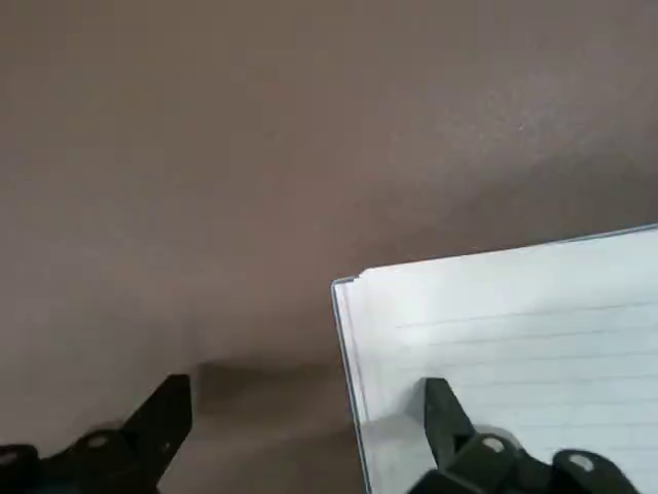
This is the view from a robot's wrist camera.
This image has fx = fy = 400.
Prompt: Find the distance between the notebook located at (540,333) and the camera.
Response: 140 mm

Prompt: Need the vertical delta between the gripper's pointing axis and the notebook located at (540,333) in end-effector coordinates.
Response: Up by 24 mm

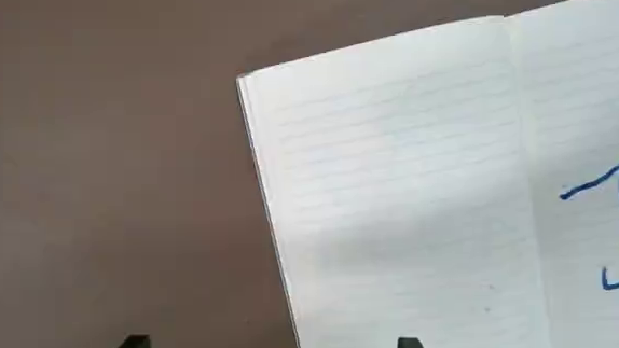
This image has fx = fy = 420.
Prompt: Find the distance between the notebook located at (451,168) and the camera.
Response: 226 mm

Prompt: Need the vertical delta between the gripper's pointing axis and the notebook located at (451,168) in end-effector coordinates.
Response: Up by 62 mm

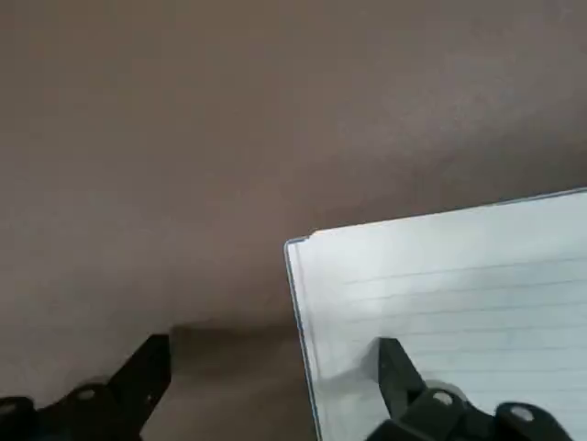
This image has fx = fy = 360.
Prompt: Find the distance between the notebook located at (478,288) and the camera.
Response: 138 mm

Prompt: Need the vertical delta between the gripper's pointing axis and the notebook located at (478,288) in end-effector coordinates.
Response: Up by 28 mm

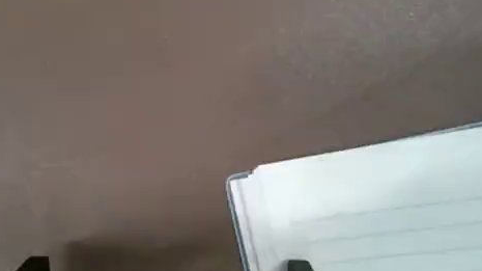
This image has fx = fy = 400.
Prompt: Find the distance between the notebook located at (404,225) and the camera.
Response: 139 mm

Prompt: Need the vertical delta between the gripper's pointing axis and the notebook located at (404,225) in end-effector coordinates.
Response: Up by 21 mm

